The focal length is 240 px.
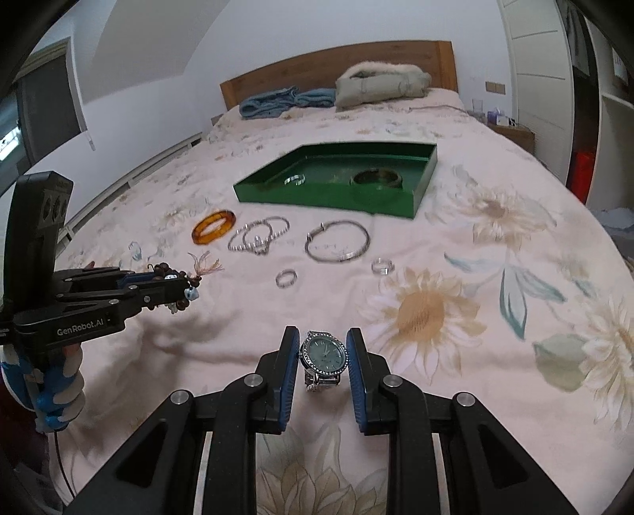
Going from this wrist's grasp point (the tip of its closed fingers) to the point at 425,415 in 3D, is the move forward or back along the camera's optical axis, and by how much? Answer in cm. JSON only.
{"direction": "back", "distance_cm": 7.2}

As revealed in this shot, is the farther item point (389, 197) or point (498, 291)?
point (389, 197)

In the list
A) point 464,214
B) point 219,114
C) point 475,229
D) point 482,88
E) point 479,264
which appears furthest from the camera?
point 219,114

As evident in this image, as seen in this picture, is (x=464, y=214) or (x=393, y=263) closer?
(x=393, y=263)

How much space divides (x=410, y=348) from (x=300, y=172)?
0.395 m

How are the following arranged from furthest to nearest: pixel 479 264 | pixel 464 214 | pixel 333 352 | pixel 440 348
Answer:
pixel 464 214, pixel 479 264, pixel 440 348, pixel 333 352

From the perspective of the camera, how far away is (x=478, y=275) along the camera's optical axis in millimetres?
174

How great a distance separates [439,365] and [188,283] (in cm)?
18.8

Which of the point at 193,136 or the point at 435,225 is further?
the point at 193,136

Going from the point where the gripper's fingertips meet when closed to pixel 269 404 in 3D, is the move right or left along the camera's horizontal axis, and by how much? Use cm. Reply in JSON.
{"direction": "left", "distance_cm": 1.8}

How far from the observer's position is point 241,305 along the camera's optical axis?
214mm

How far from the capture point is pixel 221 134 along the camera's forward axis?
4.618 ft

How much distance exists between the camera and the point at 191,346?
188 mm

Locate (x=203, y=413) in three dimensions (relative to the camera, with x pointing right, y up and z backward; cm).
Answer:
(-3.8, -4.6, -6.2)

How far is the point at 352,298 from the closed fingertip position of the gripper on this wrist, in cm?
7.0

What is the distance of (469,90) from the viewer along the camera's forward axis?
3.771ft

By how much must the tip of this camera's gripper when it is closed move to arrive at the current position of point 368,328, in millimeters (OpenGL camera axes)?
(32, -5, -39)

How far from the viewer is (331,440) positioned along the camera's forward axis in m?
0.117

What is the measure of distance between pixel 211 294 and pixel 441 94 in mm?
1490

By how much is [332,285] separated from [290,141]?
676 millimetres

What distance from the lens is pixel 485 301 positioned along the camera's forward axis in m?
0.154

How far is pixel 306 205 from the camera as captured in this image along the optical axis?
32.9cm

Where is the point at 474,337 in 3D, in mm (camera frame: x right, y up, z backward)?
(101, -45, -137)

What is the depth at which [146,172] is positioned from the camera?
1.517m

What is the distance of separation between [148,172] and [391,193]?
212.4cm

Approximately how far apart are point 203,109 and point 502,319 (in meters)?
2.609

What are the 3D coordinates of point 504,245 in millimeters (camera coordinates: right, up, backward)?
(177, 25, -189)
